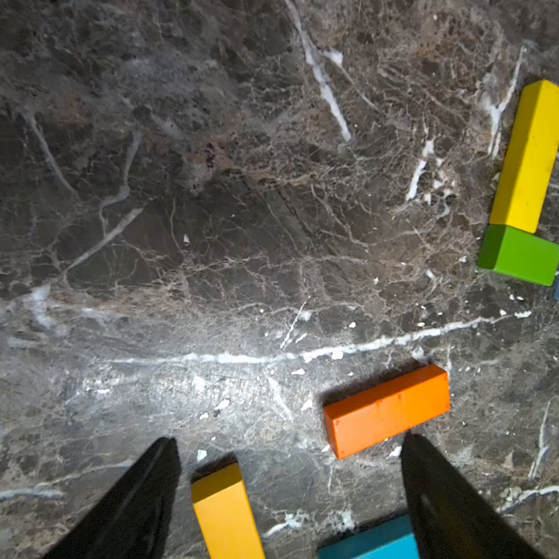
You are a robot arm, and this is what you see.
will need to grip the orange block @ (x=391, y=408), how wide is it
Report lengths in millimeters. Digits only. 33
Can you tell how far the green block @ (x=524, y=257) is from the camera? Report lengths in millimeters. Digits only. 219
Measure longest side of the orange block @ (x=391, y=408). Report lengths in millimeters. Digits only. 90
